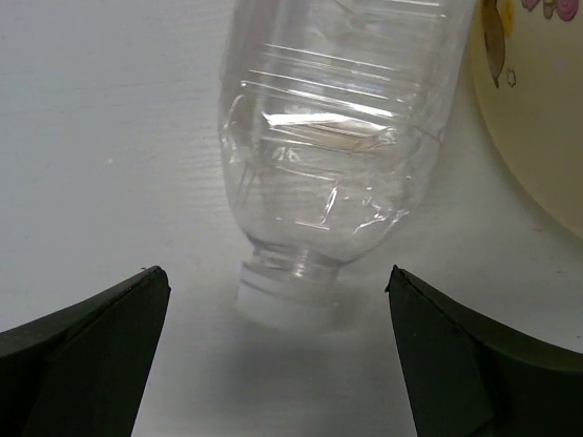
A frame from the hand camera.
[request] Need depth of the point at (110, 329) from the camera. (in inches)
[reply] about 4.1 inches
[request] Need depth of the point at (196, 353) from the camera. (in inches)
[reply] about 8.2 inches
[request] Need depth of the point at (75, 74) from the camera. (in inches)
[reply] about 8.7 inches
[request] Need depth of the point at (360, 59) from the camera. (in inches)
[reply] about 7.9 inches
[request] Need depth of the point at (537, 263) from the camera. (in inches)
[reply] about 7.4 inches
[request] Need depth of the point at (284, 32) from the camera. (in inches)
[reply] about 8.2 inches
